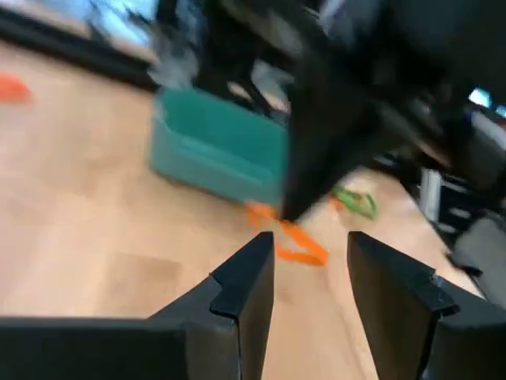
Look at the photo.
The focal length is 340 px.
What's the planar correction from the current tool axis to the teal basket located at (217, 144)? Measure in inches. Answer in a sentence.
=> The sideways and vertical offset from the gripper's axis to the teal basket located at (217, 144) is 3.4 inches left and 1.2 inches down.
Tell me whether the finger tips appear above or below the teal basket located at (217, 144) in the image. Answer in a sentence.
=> In the image, the finger tips are below the teal basket located at (217, 144).
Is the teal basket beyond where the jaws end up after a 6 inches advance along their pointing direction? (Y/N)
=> Y
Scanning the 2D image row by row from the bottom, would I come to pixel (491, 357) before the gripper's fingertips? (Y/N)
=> Y.
